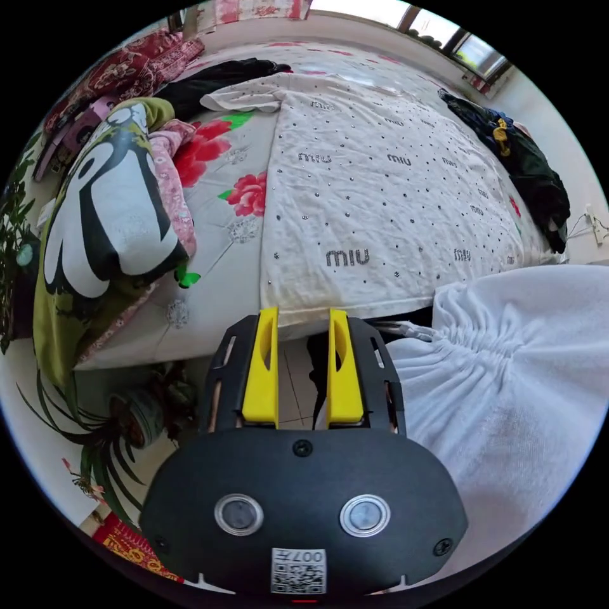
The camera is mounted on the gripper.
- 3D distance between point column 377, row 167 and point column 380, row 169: 0.7 cm.
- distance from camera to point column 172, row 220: 17.3 cm.
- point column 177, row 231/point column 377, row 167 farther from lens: Point column 377, row 167.
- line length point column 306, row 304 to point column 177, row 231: 19.3 cm.
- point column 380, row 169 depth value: 24.9 cm.
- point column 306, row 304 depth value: 22.3 cm.
